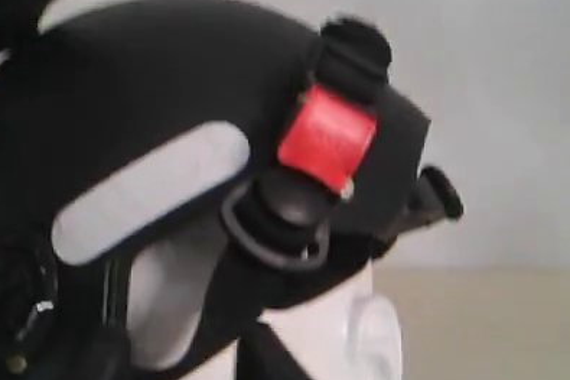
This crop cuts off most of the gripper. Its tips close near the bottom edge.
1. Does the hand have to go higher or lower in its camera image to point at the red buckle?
Up
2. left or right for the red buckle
Right
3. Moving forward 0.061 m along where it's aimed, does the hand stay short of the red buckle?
Yes
